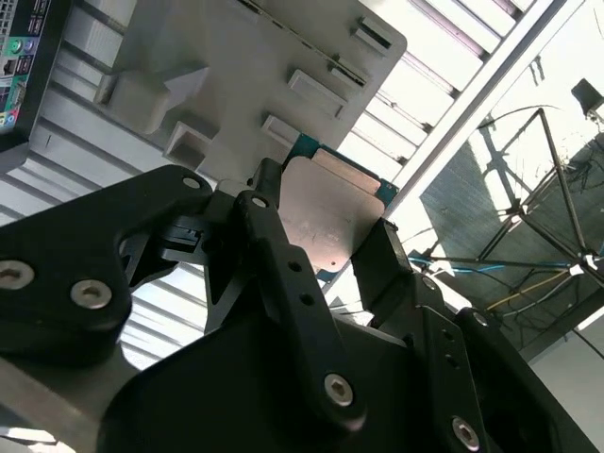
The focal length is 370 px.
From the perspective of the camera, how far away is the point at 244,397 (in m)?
0.061

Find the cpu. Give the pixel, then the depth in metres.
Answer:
[331,212], 0.145 metres

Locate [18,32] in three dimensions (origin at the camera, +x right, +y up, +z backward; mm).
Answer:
(-222, 151, -291)

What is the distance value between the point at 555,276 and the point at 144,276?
5.537 feet

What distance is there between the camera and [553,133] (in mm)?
1207

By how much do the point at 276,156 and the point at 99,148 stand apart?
180mm

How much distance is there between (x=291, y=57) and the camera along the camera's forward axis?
0.335 meters

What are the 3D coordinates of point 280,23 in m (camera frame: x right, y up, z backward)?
(-0.017, 0.173, -0.319)

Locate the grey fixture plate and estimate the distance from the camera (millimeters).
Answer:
(236, 67), 339 millimeters

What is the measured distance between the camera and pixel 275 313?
7.4cm

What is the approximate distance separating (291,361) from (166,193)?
0.055 metres

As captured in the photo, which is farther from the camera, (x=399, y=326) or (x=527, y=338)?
(x=527, y=338)

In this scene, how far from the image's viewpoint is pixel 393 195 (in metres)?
0.145

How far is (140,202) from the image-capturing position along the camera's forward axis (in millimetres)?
88

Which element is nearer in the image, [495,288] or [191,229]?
[191,229]

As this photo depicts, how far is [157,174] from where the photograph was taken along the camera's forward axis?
101 mm

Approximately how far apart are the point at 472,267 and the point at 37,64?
1.323 m

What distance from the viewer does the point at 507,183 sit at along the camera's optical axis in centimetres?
128.4
